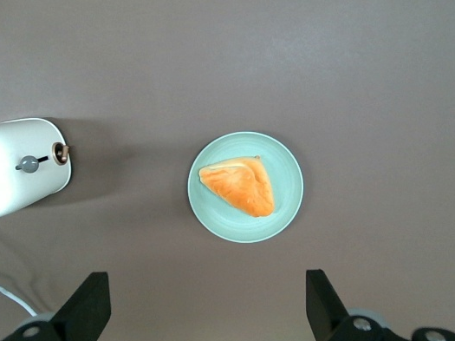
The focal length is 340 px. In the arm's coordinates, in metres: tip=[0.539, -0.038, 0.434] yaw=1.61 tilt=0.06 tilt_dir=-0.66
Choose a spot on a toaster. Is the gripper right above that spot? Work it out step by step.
Toaster: pixel (3, 172)
Where the gripper would land: (237, 140)
Gap right in the picture ≈ -0.308 m
Gap up in the picture ≈ -0.016 m
Picture right, in the arm's axes = (cos(yaw), sin(yaw)) = (cos(1.61), sin(1.61)) = (-0.039, 0.999)
Picture up, in the arm's axes = (-sin(yaw), cos(yaw)) = (-0.999, -0.039)
Move = gap right * picture right + gap up * picture up = -0.308 * (-0.039, 0.999) + (-0.016) * (-0.999, -0.039) = (0.028, -0.307) m
Goal = tip + move = (0.539, -0.038) + (0.028, -0.307) = (0.567, -0.345) m
Length of the move = sqrt(0.028^2 + (-0.307)^2) = 0.308 m
Lined up (within 0.02 m)? 0.308 >= 0.02, so no
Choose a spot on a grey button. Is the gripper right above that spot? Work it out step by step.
Grey button: pixel (29, 164)
Where the gripper would land: (237, 140)
Gap right in the picture ≈ -0.280 m
Gap up in the picture ≈ -0.009 m
Picture right, in the arm's axes = (cos(yaw), sin(yaw)) = (cos(1.61), sin(1.61)) = (-0.039, 0.999)
Picture up, in the arm's axes = (-sin(yaw), cos(yaw)) = (-0.999, -0.039)
Move = gap right * picture right + gap up * picture up = -0.280 * (-0.039, 0.999) + (-0.009) * (-0.999, -0.039) = (0.020, -0.279) m
Goal = tip + move = (0.539, -0.038) + (0.020, -0.279) = (0.559, -0.317) m
Length of the move = sqrt(0.020^2 + (-0.279)^2) = 0.280 m
Lined up (within 0.02 m)? 0.280 >= 0.02, so no
